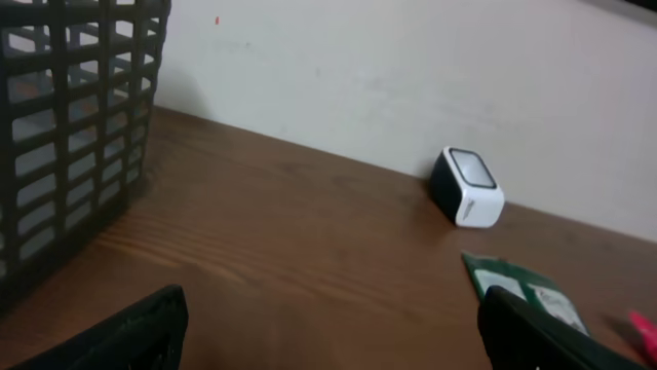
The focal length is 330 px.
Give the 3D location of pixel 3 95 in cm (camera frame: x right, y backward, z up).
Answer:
(-15.7, -15.9, 4.3)

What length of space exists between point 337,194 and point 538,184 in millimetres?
434

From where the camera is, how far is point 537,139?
614 millimetres

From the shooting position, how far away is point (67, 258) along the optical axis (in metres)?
0.277

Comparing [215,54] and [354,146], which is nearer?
[215,54]

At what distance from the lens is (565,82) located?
563 millimetres

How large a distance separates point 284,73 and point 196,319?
413 mm

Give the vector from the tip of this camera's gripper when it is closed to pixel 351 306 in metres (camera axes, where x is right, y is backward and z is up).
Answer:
(0.020, -0.229, -0.085)

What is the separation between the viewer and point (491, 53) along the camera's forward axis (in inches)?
21.25

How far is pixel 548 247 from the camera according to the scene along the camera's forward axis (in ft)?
1.823

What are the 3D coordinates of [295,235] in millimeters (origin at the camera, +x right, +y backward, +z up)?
(-43, -392, -59)

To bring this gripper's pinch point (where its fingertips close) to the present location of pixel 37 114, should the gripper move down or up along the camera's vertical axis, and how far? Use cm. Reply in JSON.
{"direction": "up", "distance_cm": 7.5}

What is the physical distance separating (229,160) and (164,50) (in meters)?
0.222

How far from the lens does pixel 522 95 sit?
1.879 feet

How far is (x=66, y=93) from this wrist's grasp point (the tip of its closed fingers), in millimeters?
205

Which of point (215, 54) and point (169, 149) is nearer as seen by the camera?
point (169, 149)

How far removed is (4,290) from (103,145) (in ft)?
0.371

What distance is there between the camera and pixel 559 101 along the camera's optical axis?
0.579 metres

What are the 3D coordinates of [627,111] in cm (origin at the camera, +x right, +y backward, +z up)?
(52.7, -58.8, 13.1)

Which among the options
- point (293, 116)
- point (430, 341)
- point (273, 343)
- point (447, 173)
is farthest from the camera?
point (293, 116)

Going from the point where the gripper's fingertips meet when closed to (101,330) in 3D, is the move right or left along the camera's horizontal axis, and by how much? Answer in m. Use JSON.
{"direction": "left", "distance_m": 0.046}

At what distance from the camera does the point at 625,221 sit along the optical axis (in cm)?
69.8

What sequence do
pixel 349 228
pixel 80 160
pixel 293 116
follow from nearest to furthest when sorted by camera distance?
pixel 80 160
pixel 349 228
pixel 293 116

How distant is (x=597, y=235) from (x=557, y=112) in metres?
0.273

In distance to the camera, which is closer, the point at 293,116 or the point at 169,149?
the point at 169,149

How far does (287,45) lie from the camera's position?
0.533 metres

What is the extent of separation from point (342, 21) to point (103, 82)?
15.18 inches
